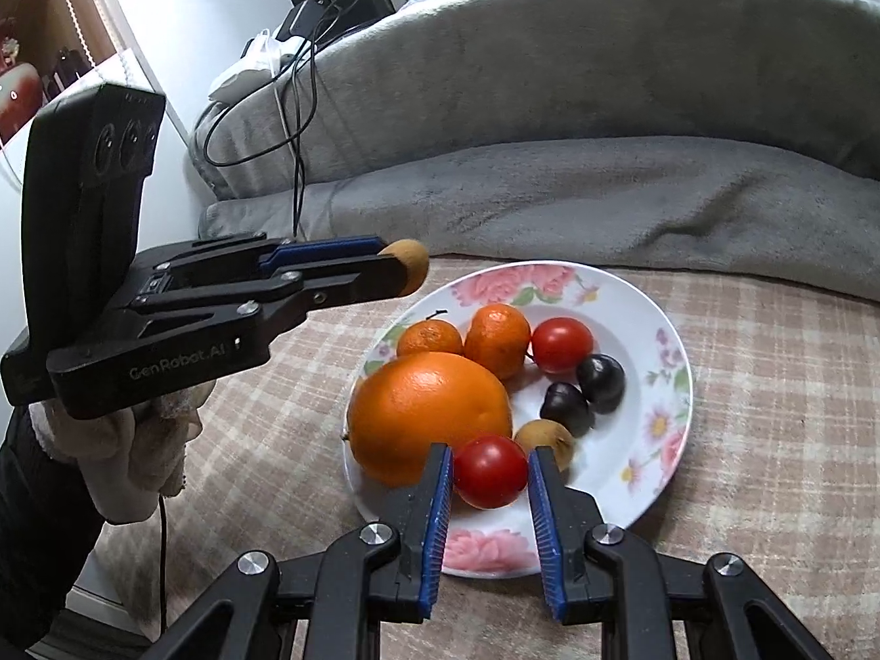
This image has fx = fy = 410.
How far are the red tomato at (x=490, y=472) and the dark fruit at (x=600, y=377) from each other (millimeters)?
91 mm.

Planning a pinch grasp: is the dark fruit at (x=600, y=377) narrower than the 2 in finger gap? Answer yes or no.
Yes.

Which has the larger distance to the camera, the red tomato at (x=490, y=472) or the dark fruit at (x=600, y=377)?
The dark fruit.

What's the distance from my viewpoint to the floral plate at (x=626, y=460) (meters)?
0.164 m.

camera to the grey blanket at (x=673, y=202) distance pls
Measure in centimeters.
22.9 cm.

